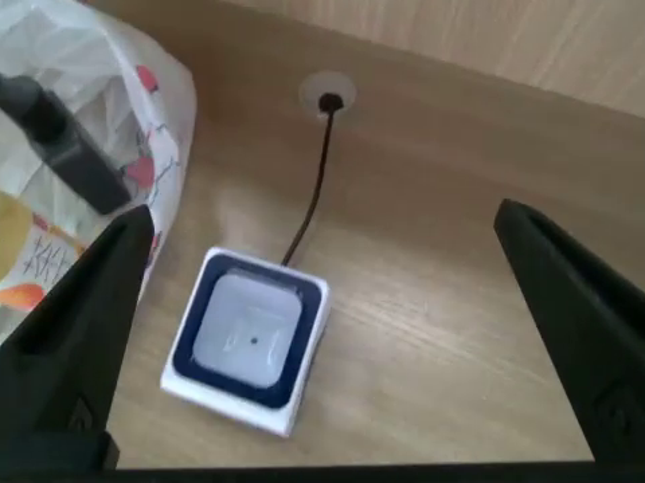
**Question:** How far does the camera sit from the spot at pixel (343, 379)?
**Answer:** 34.6 centimetres

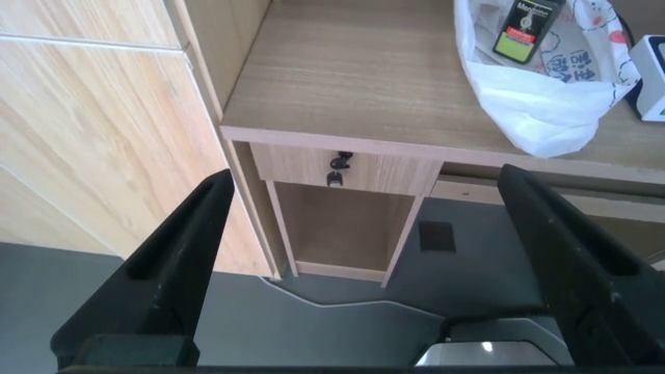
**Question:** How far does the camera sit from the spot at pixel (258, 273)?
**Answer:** 99.1 centimetres

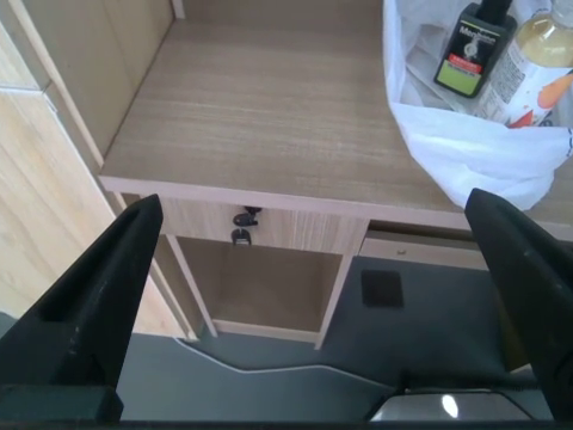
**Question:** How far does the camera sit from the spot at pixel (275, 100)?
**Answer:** 52.1 centimetres

